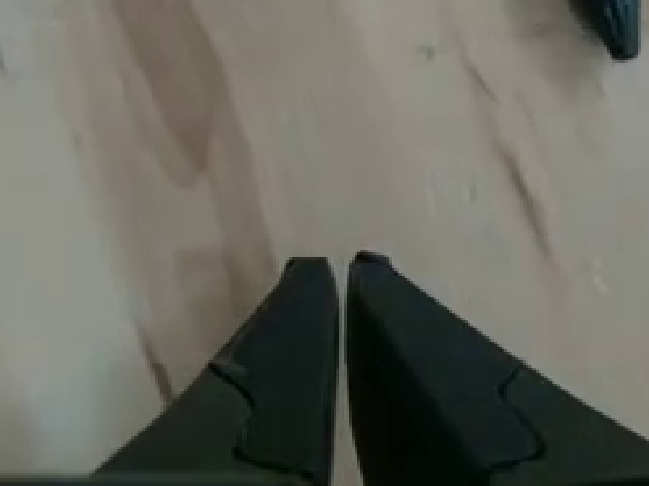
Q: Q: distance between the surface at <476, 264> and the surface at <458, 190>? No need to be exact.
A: 0.01 m
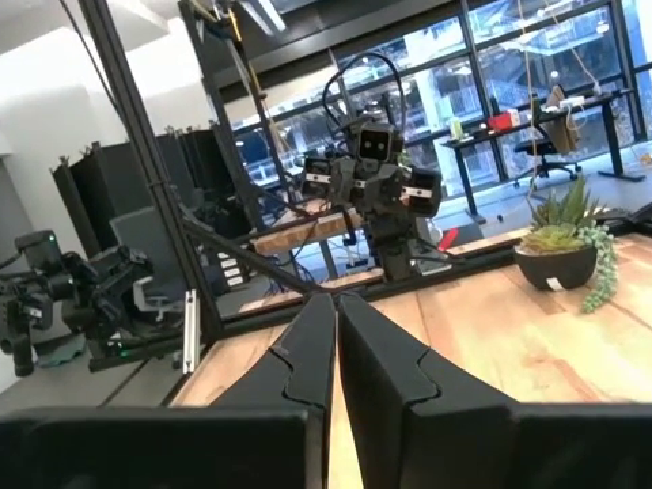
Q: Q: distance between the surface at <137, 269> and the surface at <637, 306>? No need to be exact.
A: 0.89 m
